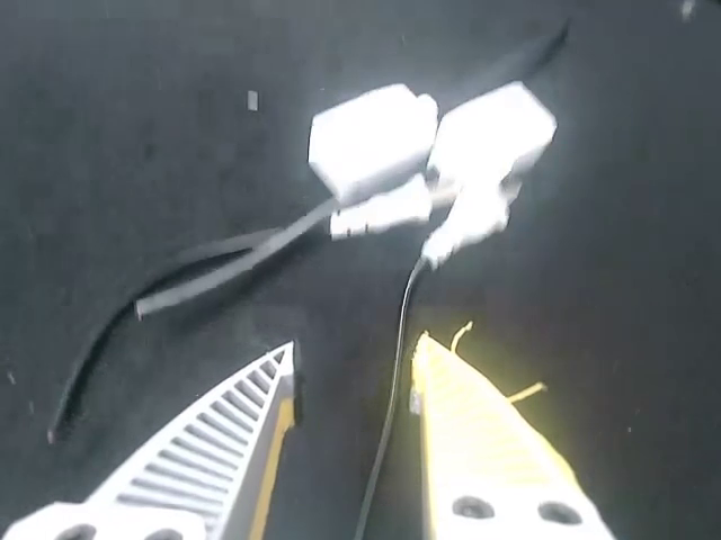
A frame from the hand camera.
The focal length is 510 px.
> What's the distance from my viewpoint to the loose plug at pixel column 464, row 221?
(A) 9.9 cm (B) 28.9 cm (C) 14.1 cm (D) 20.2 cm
D
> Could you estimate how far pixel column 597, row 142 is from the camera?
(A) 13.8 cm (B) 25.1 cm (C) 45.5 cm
B
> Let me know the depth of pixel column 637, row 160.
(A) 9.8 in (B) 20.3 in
A
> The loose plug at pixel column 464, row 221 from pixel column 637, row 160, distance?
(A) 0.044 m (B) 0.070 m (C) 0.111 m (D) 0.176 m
C
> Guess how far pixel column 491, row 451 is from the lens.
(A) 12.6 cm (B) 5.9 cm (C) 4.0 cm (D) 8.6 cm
D
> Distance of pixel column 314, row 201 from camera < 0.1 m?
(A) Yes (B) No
B
